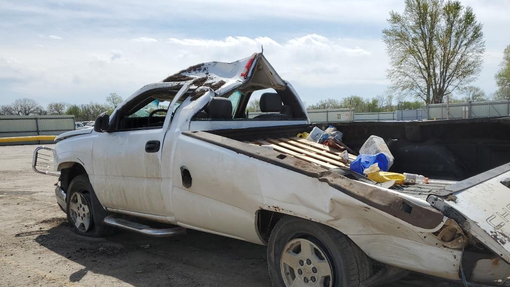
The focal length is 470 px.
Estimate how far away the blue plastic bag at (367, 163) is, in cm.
406.2
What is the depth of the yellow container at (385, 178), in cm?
390.2
